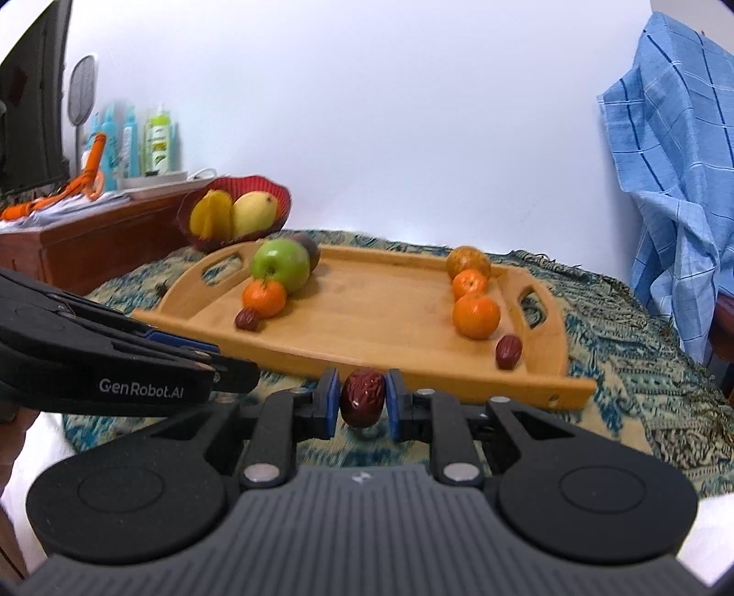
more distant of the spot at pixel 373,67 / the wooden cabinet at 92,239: the spot at pixel 373,67
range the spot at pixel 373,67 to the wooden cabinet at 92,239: 63.3 cm
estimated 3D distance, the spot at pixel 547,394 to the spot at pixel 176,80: 106.5 cm
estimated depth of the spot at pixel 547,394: 19.5 cm
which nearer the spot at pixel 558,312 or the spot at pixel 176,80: the spot at pixel 558,312
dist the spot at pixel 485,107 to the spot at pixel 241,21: 64.2 cm
